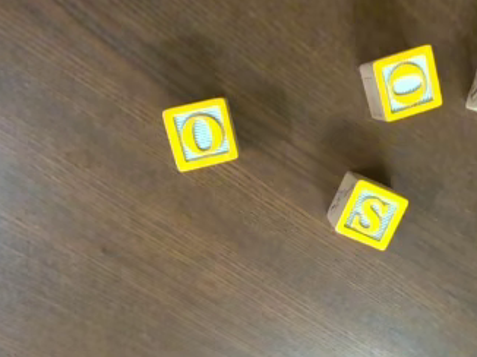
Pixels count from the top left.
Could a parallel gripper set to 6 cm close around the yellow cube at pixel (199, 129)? Yep
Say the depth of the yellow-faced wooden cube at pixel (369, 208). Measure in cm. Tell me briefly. 25.0 cm, roughly.
